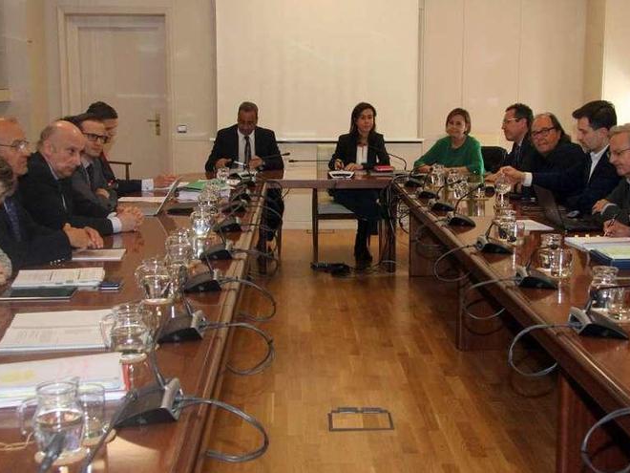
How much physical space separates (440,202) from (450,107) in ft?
12.6

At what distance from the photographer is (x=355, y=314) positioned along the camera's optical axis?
529 centimetres

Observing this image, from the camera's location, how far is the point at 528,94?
27.4 feet

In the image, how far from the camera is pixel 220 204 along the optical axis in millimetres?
4526

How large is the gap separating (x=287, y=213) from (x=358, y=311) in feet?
10.8

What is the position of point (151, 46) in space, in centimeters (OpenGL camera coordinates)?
(-155, 180, -845)

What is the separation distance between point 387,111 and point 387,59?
1.56ft

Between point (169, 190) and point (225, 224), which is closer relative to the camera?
point (225, 224)

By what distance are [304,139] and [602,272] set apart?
5917 millimetres

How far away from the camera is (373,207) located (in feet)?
21.8

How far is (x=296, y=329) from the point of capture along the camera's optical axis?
4.98 m

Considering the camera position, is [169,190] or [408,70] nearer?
[169,190]

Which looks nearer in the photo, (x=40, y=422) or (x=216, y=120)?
(x=40, y=422)

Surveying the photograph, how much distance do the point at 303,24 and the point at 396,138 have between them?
4.45 feet

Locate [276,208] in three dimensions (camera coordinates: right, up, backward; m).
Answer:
(-0.29, 0.21, -6.63)

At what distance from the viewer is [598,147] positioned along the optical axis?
4.84m

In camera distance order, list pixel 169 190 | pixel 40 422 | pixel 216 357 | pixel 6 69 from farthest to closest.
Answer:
pixel 6 69 > pixel 169 190 > pixel 216 357 > pixel 40 422

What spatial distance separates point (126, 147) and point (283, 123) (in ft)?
5.20

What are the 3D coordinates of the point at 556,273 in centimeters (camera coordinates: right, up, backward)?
(78, -12, -282)

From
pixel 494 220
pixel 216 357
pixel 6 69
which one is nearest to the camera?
pixel 216 357

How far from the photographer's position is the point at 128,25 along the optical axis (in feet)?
27.6

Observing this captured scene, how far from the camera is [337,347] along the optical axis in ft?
15.1

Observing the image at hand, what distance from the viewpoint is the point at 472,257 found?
329 centimetres
